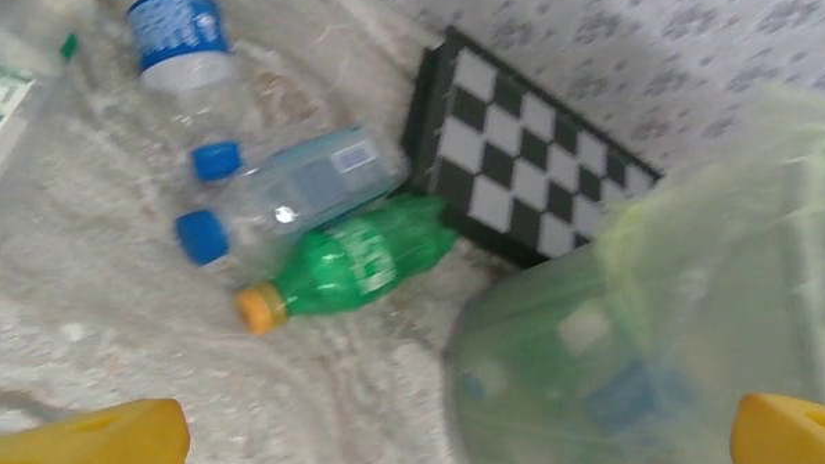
If you crop this photo from the top edge downward, is the blue-labelled bottle at pixel (336, 173) the last of the two to be cut away, compared with the orange cap at pixel (258, 302)?
Answer:
no
In the camera view, which side of the orange cap at pixel (258, 302), right or left, faces toward the gripper?
Answer:
right
Which of the orange cap at pixel (258, 302) or the blue-labelled bottle at pixel (336, 173) has the larger y coordinate if y increases downward in the image?
Answer:
the orange cap
If the gripper needs to reach the orange cap at pixel (258, 302), does it go right or left from the camera's viewpoint?
Answer:
left
